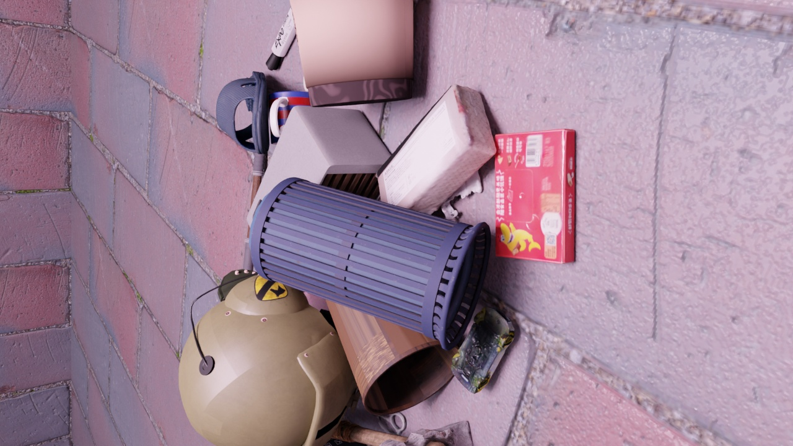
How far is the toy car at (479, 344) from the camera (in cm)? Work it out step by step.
Opposite edges: (502, 314), (461, 384)
Actual size ≈ 9.2 cm
Apparent size = sqrt((502 - 461)^2 + (384 - 314)^2) = 81 px
Focal length ≈ 570 px
Distance = focal length * actual size / apparent size = 570 * 9.2 / 81 = 64.7 cm
